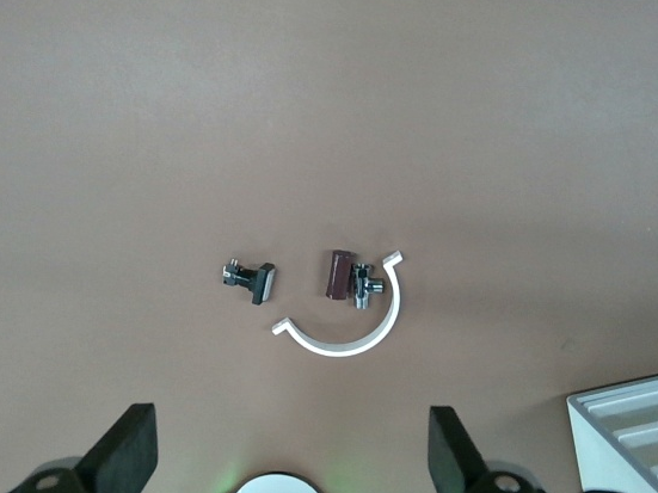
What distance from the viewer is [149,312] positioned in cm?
63.0

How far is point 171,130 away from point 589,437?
0.67m

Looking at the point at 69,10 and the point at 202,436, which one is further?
the point at 202,436

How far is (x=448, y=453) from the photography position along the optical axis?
127 mm

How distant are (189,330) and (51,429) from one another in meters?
0.27

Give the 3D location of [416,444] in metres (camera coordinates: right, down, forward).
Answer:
(0.128, 0.293, 0.676)

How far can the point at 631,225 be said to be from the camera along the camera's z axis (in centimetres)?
60.2

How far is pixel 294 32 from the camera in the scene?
0.55 meters

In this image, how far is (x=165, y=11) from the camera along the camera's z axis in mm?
544

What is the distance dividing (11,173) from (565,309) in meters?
0.75

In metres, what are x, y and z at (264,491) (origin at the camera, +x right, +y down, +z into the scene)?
(-0.096, 0.363, 0.673)

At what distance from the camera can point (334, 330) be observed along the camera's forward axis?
0.64 m

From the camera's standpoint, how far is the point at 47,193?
59.3 centimetres

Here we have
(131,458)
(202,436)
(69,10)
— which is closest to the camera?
(131,458)

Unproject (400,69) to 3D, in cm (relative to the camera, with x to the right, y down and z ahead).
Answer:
(8.5, -21.2, 55.9)

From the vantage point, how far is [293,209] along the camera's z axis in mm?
597

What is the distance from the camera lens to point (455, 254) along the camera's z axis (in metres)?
0.61

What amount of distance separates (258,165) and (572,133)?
39.1cm

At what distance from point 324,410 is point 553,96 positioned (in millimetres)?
513

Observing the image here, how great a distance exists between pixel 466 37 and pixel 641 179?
28.7 centimetres

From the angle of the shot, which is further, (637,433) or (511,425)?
(511,425)

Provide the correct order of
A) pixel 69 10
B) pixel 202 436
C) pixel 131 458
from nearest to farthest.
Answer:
pixel 131 458 < pixel 69 10 < pixel 202 436

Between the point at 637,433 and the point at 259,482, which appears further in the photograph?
the point at 259,482
